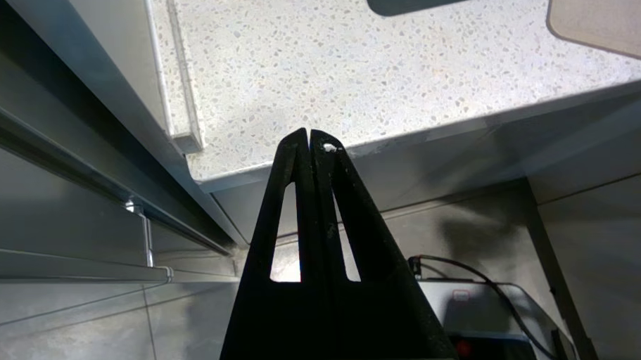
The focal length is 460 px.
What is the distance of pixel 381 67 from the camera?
0.36 meters

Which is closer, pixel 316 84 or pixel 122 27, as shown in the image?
pixel 122 27

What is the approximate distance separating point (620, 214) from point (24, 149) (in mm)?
986

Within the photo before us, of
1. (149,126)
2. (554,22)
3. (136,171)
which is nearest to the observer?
(149,126)

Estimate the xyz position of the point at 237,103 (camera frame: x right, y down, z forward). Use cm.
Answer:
(-6.3, -5.9, 34.7)

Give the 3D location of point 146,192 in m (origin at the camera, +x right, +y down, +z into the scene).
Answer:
(-0.135, 0.010, 0.344)

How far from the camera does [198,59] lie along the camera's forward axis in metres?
0.35

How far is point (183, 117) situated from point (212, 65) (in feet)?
0.23

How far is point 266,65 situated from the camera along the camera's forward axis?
355 millimetres

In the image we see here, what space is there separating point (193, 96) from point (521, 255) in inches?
44.96

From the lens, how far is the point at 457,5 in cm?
38.2

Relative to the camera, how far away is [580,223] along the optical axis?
3.324ft

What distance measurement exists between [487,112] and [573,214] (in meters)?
0.79

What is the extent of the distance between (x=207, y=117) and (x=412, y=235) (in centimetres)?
99.2

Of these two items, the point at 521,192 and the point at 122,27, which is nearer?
the point at 122,27

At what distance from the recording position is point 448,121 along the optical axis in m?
0.36

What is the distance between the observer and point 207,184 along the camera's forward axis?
1.128 feet

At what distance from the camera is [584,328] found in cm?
110.3

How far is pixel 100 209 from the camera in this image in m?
0.28

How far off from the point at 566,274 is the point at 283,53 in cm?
100.9

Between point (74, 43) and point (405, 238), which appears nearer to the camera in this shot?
point (74, 43)

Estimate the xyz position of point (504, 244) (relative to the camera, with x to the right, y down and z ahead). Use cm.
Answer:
(48.5, 16.9, 126.7)

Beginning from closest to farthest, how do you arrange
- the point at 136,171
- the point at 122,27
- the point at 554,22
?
the point at 122,27 < the point at 136,171 < the point at 554,22
